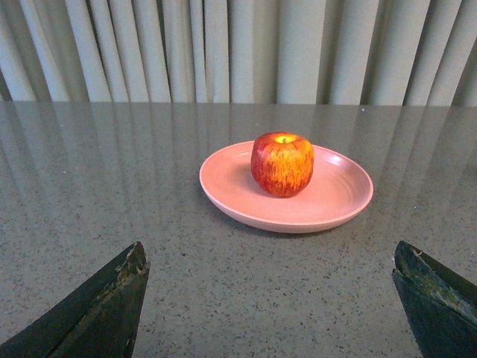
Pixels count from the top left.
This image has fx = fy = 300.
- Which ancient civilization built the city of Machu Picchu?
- Machu Picchu was built by the Inca in the 15th century.
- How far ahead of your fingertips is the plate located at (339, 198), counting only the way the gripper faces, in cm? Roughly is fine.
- 21 cm
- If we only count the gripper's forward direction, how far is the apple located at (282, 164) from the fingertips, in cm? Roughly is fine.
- 20 cm
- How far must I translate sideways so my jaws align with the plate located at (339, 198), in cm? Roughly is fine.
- right by 11 cm
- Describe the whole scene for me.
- A red and yellow apple sits on a round pink plate on a grey speckled surface. Pale curtains or pleated panels hang behind it, and two dark gripper fingers reach in from the lower corners.
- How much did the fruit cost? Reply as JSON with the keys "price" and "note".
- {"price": null, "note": "The photo doesn't show what the fruit cost, so I can't tell."}
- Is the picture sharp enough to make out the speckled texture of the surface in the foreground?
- Yes, the foreground is in focus and its fine speckles are clear.
